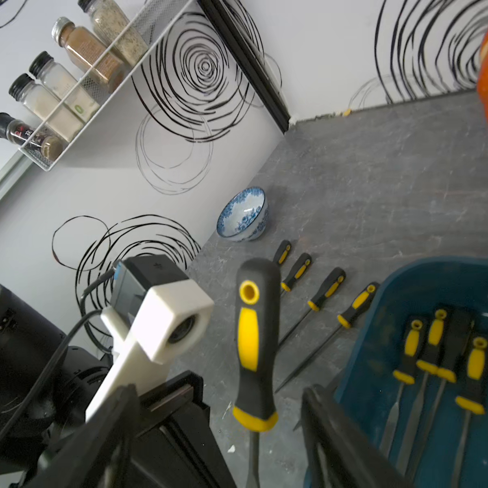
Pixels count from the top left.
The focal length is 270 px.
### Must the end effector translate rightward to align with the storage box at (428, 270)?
Yes.

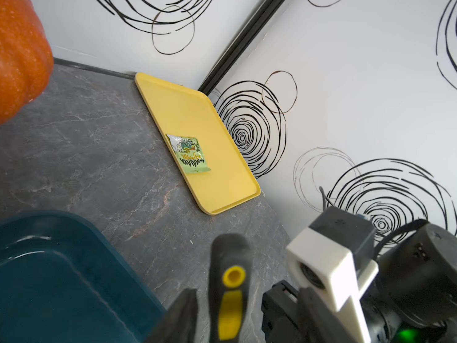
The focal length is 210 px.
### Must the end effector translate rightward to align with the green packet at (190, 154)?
No.

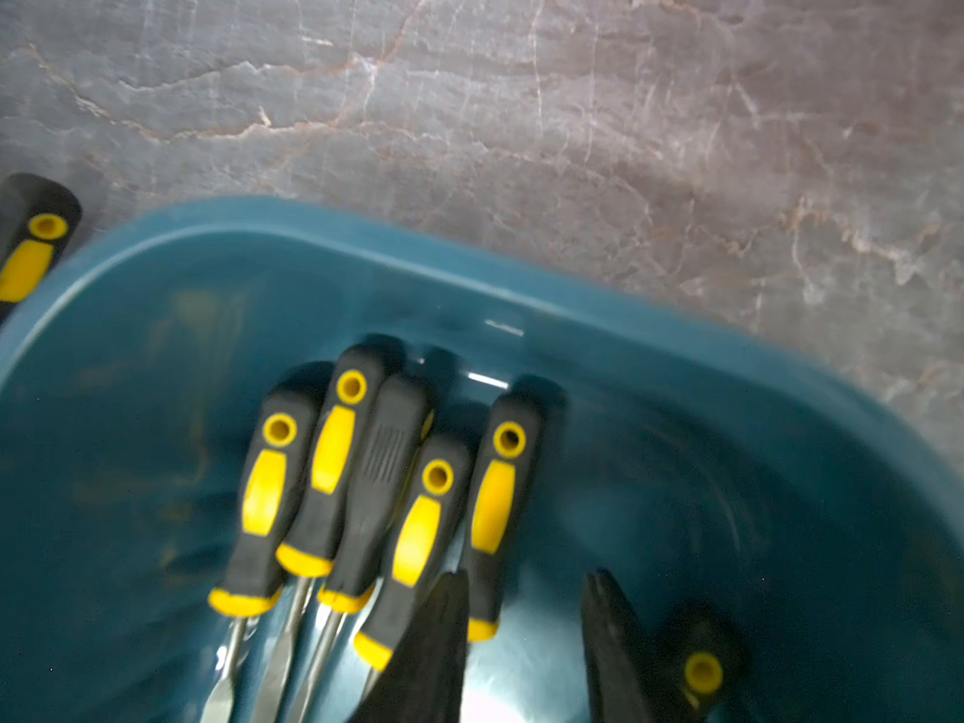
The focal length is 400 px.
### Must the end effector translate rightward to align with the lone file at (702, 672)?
Yes.

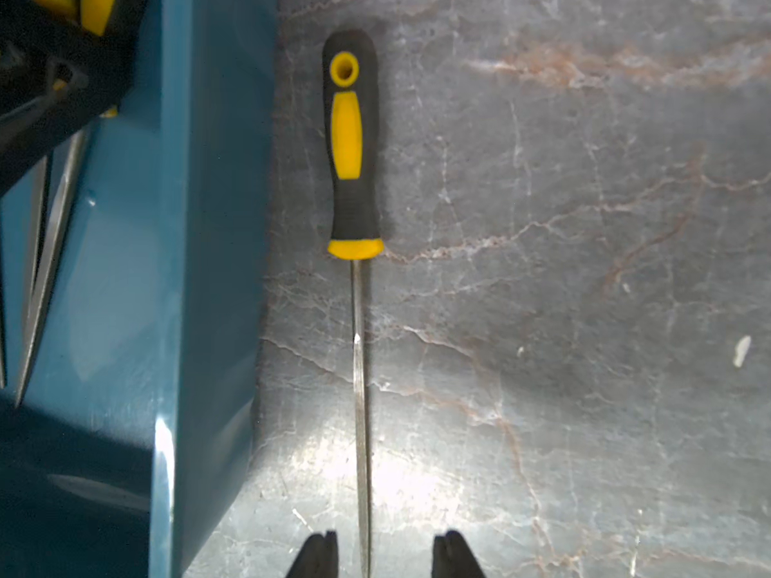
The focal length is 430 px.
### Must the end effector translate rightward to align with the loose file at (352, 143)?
No.

